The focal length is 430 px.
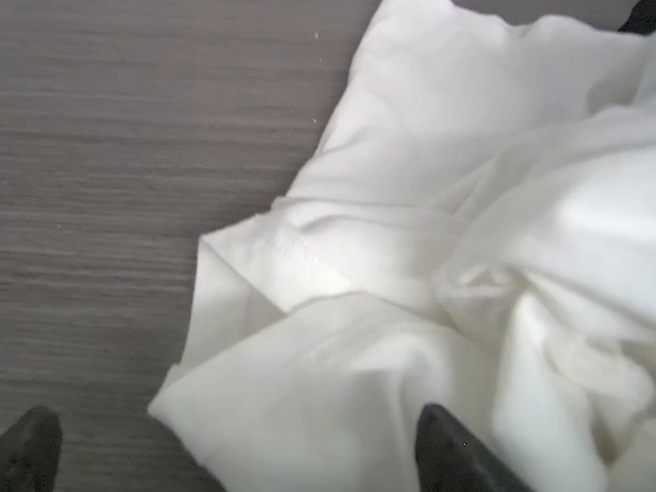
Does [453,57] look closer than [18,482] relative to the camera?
No

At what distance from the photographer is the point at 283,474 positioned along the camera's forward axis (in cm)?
12.0

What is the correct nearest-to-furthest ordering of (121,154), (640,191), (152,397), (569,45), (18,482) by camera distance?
(18,482) → (640,191) → (152,397) → (121,154) → (569,45)

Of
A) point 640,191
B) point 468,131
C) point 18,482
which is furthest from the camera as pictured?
point 468,131

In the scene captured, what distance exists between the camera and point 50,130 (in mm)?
187

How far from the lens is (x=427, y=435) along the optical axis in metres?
0.100

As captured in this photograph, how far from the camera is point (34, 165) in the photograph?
0.578 feet

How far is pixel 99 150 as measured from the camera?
0.615ft

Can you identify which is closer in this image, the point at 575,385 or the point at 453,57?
the point at 575,385

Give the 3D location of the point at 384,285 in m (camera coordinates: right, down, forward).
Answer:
(0.016, 0.011, 0.146)

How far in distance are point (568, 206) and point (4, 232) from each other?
194 mm

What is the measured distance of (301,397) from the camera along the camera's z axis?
0.407 feet

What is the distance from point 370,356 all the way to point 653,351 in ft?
0.191

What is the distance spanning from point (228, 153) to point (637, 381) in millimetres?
158

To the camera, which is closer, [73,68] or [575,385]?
[575,385]

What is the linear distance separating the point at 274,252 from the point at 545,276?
75mm

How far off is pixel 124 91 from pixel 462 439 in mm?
211

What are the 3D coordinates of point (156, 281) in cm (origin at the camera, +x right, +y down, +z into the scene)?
(-6.9, 1.3, 16.3)

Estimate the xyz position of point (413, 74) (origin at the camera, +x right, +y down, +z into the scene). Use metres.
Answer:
(0.045, -0.090, 0.245)

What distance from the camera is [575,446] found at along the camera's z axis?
11.3 centimetres

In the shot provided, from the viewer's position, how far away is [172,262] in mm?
169

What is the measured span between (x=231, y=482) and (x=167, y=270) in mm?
78

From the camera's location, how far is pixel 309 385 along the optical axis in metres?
0.125
